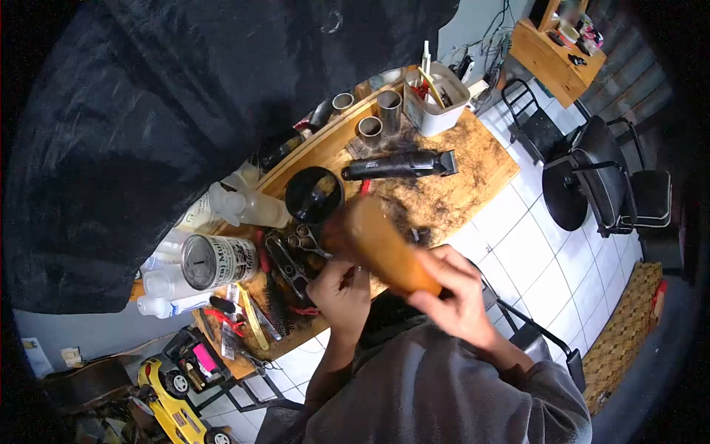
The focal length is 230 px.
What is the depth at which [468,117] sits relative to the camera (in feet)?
1.224

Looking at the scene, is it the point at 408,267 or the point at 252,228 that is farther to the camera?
the point at 252,228

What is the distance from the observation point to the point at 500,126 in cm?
116.6

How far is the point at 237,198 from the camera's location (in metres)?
0.270

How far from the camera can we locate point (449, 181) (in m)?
0.373

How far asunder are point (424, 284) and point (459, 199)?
0.218m

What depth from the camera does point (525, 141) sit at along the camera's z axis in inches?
42.06

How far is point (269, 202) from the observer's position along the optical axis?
1.183 ft

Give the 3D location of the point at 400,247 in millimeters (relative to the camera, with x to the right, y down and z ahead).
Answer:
(44, 17, 200)

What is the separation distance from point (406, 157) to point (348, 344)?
0.971ft

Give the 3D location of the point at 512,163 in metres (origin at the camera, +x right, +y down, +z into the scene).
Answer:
(0.323, -0.127, 0.355)

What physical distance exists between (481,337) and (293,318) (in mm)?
319

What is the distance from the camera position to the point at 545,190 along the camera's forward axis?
1.067 m

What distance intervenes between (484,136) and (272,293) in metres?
0.509

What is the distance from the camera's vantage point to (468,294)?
0.668 feet

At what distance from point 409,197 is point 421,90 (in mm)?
184

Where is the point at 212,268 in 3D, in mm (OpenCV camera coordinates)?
(-200, 59, 282)

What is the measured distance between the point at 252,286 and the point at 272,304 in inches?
2.31

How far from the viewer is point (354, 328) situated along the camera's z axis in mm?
257
